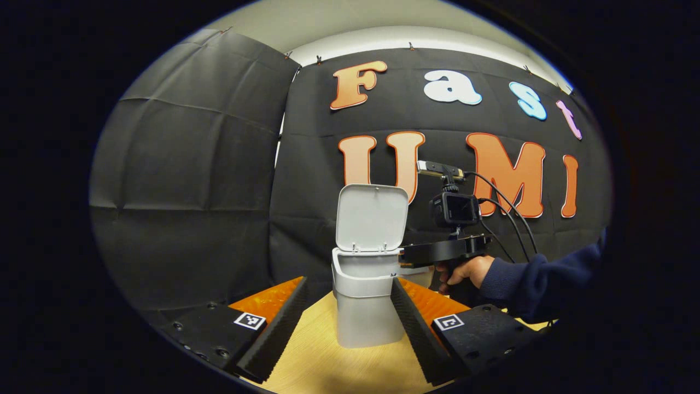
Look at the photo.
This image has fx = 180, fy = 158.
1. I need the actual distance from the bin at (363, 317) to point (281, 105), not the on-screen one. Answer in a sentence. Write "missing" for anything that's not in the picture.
That's roughly 101.2 cm.
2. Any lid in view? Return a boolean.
True
